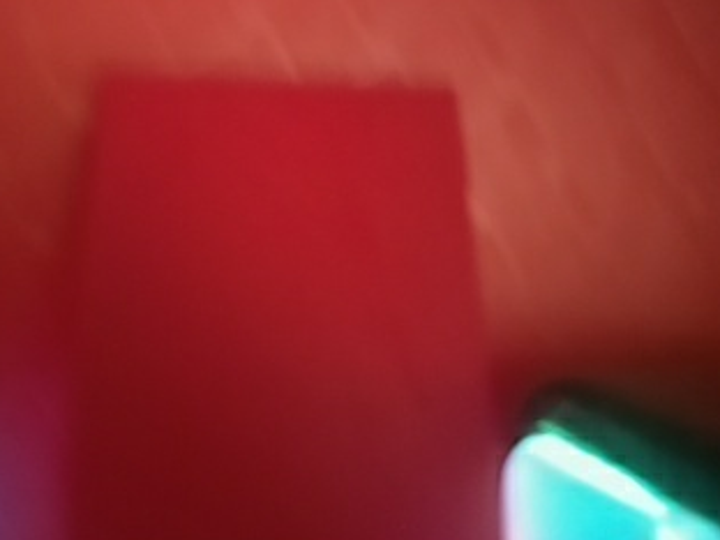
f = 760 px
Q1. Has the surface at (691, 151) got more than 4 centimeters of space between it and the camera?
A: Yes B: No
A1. A

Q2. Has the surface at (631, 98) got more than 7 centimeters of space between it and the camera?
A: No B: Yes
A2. B

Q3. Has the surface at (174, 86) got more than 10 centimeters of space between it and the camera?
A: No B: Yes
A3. A

